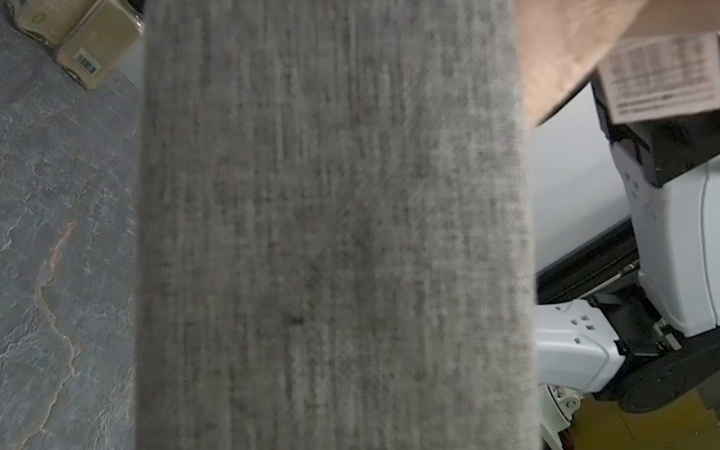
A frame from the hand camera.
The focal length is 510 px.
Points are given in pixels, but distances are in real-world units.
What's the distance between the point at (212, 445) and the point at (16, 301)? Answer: 31 cm.
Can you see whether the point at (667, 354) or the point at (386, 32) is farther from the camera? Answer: The point at (667, 354).
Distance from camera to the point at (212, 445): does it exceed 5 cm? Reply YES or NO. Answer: YES.
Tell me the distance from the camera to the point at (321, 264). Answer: 7 cm.
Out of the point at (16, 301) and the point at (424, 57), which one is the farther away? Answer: The point at (16, 301).
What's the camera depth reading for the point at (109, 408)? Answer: 32 cm.
